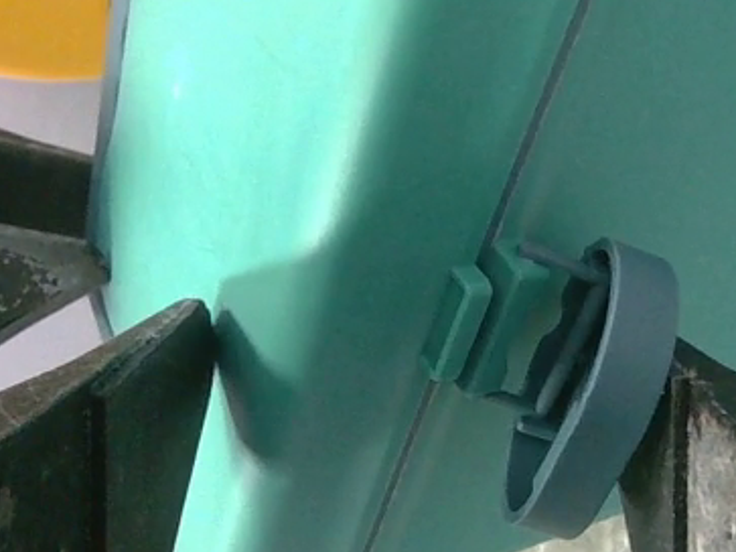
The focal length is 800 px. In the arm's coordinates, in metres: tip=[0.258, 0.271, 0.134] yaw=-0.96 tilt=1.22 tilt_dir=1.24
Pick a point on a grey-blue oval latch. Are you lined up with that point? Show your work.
Grey-blue oval latch: pixel (595, 382)
Spot straight below the gripper: (420, 313)
Gap right in the picture ≈ 0.053 m
Gap up in the picture ≈ -0.003 m
Picture right, in the arm's axes = (cos(yaw), sin(yaw)) = (cos(-0.96), sin(-0.96)) = (0.574, -0.819)
Picture up, in the arm's axes = (-sin(yaw), cos(yaw)) = (0.819, 0.574)
Move = gap right × picture right + gap up × picture up = 0.053 × (0.574, -0.819) + (-0.003) × (0.819, 0.574) = (0.028, -0.045) m
New position = tip + move = (0.258, 0.271) + (0.028, -0.045) = (0.286, 0.226) m
Length of the move = √(0.028² + (-0.045)²) = 0.053 m
Lined up (within 0.02 m)? 0.053 ≥ 0.02, so no
